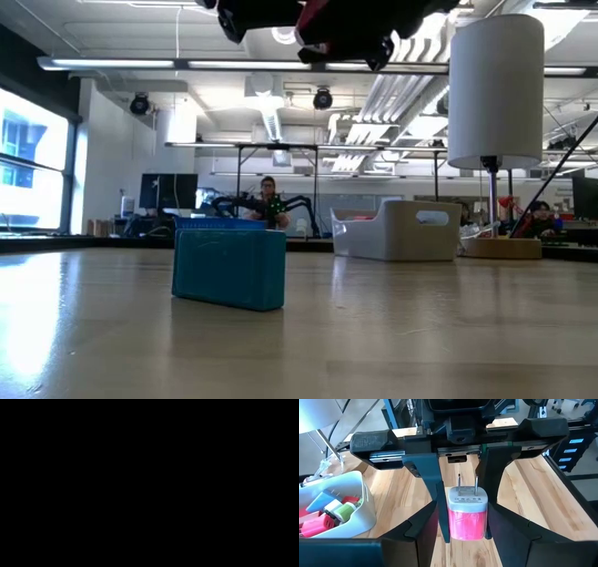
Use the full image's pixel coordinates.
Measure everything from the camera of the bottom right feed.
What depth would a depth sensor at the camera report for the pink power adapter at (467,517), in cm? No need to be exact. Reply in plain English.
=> In camera coordinates, the pink power adapter at (467,517) has a depth of 11 cm.
